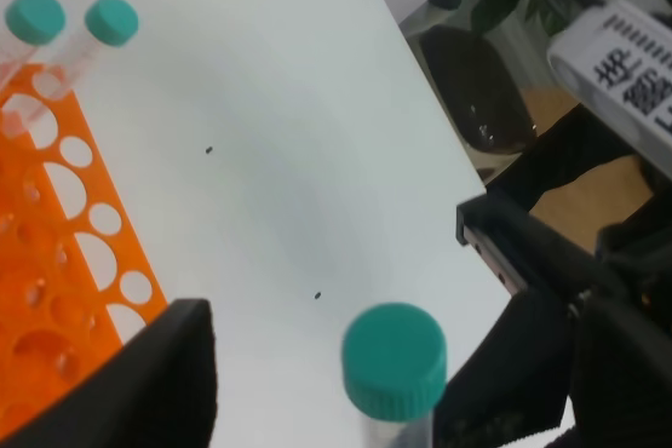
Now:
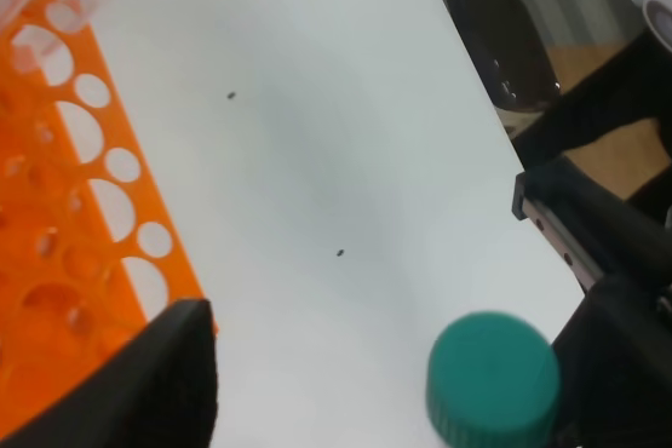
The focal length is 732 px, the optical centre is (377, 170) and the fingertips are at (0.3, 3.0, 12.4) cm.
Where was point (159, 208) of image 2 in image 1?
[139, 258]
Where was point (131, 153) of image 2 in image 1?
[113, 208]
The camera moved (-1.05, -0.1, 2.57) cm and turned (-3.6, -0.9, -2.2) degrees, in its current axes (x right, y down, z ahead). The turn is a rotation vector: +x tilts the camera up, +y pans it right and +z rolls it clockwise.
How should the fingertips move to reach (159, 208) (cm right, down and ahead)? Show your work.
Same point in image 1: (139, 258)
Lens distortion: small
With the camera's turn undone = (139, 258) rotated by (3.6, 0.9, 2.2) degrees = (151, 202)
Shift in x = 151 - 159 = -8 px, too small to triangulate
Estimated depth ≈ 35.1 cm
Right of the camera = (x - centre x) * depth / focal length = (159 - 377) * 35.1 / 732 = -10.5 cm
Down from the camera = (y - centre y) * depth / focal length = (208 - 170) * 35.1 / 732 = 1.8 cm
From the fingertips = (right, down, depth) - fingertips = (-10.5, 1.8, 35.1) - (0.3, 3.0, 12.4) = (-10.8, -1.2, 22.7) cm
Between the fingers? no
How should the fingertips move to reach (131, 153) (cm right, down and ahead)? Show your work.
Same point in image 1: (113, 208)
Lens distortion: small
With the camera's turn undone = (113, 208) rotated by (3.6, 0.9, 2.2) degrees = (126, 152)
Shift in x = 126 - 131 = -5 px, too small to triangulate
Estimated depth ≈ 35.5 cm
Right of the camera = (x - centre x) * depth / focal length = (131 - 377) * 35.5 / 732 = -11.9 cm
Down from the camera = (y - centre y) * depth / focal length = (153 - 170) * 35.5 / 732 = -0.8 cm
From the fingertips = (right, down, depth) - fingertips = (-11.9, -0.8, 35.5) - (0.3, 3.0, 12.4) = (-12.2, -3.8, 23.1) cm
Between the fingers? no
